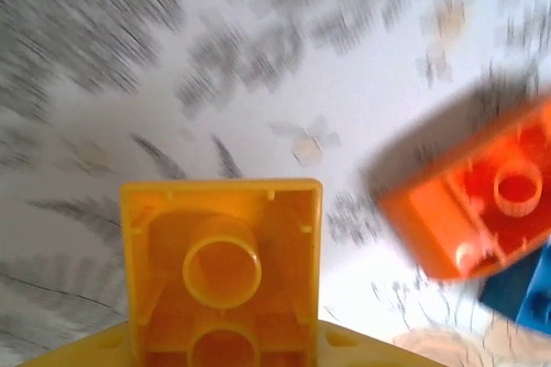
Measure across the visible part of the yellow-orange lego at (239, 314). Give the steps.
Actual span: about 3.1 cm
Edge pixels: (130, 314), (316, 314)
Apparent span = 316 - 130 = 186 px
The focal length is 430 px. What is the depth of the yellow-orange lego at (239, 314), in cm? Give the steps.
Distance = focal length * actual span / apparent span = 430 * 3.1 / 186 = 7.2 cm
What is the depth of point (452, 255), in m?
0.125
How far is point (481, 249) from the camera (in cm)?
12.3
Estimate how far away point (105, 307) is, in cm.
15.2
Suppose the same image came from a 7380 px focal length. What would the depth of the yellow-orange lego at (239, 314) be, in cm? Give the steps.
Distance = focal length * actual span / apparent span = 7380 * 3.1 / 186 = 123.0 cm
